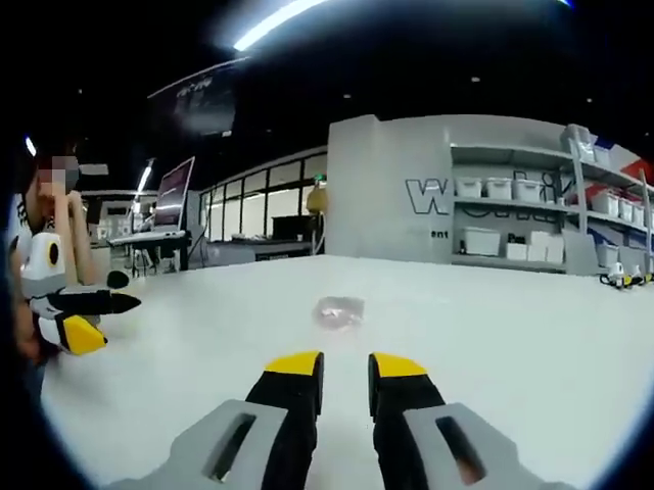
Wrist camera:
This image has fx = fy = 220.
[INFO] point (502, 142) distance to camera: 1.9 m
[INFO] lens-to-point (359, 204) distance: 2.8 m
[INFO] distance camera to point (355, 437): 0.1 m
[INFO] straight-line distance point (359, 204) to point (414, 215): 0.7 m
[INFO] measured distance point (502, 142) to point (512, 319): 2.9 m
[INFO] depth separation point (512, 319) to point (422, 148): 2.2 m
[INFO] nearest pick (point (420, 372), point (414, 215)): point (420, 372)
